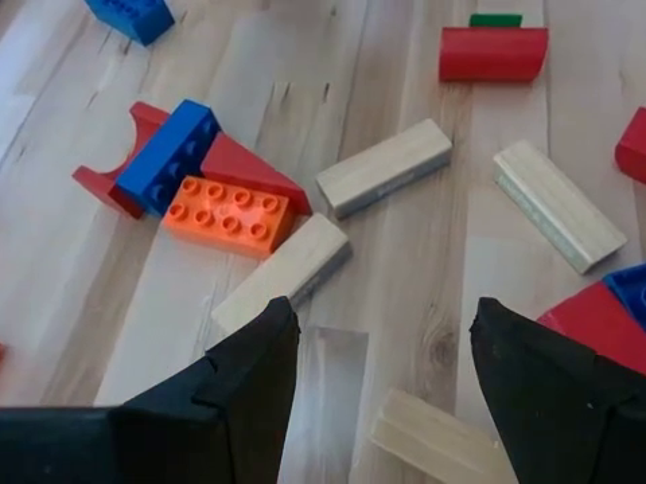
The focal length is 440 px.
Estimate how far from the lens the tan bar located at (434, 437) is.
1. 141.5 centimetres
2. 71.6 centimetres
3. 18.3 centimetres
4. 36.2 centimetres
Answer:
3. 18.3 centimetres
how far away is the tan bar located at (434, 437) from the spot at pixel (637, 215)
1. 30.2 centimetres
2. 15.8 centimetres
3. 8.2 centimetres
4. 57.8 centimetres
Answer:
2. 15.8 centimetres
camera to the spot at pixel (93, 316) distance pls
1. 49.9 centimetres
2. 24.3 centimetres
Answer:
2. 24.3 centimetres
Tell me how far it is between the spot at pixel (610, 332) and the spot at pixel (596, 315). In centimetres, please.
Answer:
0.8 centimetres.
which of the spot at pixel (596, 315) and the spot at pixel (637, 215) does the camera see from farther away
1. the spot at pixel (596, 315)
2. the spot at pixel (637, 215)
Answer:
2. the spot at pixel (637, 215)
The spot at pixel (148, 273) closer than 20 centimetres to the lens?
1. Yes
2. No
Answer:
2. No
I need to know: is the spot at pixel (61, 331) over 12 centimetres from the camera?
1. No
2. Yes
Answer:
2. Yes
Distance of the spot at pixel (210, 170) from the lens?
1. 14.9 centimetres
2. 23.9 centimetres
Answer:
2. 23.9 centimetres
